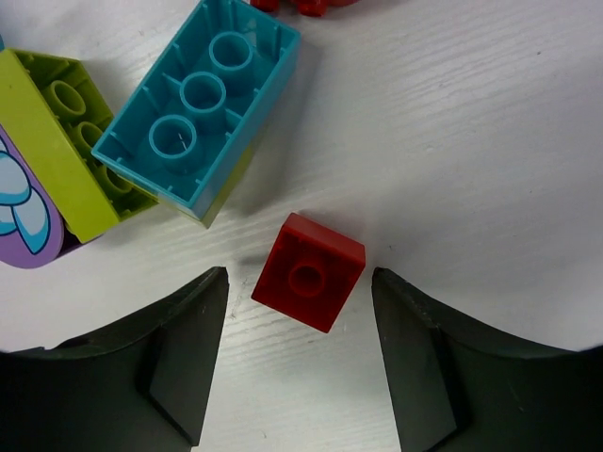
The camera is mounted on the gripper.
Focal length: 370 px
1. Would light from a torch held at the small red square brick at 315,266 have to travel left or right across the picture to reach the lime green brick at 55,115?
left
2. If the camera photo were rotated 180 degrees, which side of the lime green brick at 55,115 would the small red square brick at 315,266 appear on: right or left?
left
3. If the items were listed from top to bottom as they appear in the image, would the small red square brick at 315,266 come after the lime green brick at 55,115?
yes
